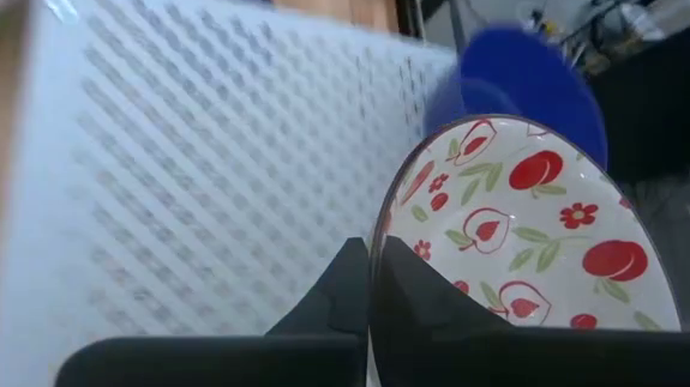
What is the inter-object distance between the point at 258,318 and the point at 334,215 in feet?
0.204

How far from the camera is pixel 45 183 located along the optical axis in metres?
0.145

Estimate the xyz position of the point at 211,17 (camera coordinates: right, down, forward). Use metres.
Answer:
(-0.069, -0.092, 0.198)

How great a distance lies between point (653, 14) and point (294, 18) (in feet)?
9.940

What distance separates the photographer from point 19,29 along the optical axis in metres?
0.290

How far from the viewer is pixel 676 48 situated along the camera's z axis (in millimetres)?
1876

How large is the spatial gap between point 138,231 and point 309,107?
10.5 centimetres

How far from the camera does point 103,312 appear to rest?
0.472 feet

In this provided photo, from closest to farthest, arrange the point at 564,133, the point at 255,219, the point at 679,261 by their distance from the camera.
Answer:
the point at 255,219 < the point at 564,133 < the point at 679,261

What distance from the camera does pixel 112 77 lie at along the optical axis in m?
0.167

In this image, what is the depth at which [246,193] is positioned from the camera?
0.183 meters

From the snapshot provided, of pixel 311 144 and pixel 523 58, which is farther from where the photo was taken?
pixel 523 58

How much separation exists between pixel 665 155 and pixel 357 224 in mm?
2384

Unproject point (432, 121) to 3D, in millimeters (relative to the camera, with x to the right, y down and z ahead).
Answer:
(55, -45, 245)

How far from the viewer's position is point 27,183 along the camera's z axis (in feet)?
0.468

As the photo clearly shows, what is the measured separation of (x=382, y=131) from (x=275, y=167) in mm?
71

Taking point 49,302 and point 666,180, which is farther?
point 666,180

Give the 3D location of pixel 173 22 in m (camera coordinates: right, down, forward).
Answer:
(-0.085, -0.085, 0.187)

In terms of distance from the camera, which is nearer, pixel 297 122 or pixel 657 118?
pixel 297 122

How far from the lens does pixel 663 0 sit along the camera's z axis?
2381mm

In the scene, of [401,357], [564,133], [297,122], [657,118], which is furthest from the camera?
[657,118]

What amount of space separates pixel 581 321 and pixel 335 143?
0.136 metres

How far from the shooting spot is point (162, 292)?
0.155 meters
